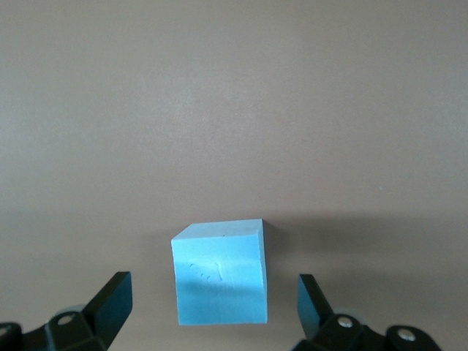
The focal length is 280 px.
Operator: Hey, is the blue block @ (219, 272) within 3 cm of your fingertips right now?
Robot: Yep.
